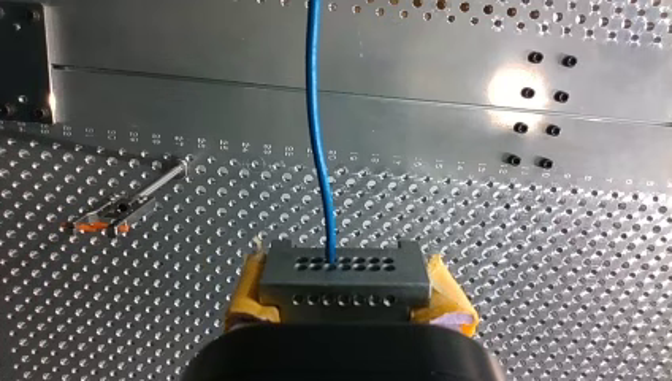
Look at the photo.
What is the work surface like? It is a shiny metal surface with many rows of small holes.
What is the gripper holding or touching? It appears to be holding a dark gray block with rows of holes.
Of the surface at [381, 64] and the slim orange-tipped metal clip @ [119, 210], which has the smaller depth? The slim orange-tipped metal clip @ [119, 210].
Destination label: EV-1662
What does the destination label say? EV-1662
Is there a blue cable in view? Yes, there is.
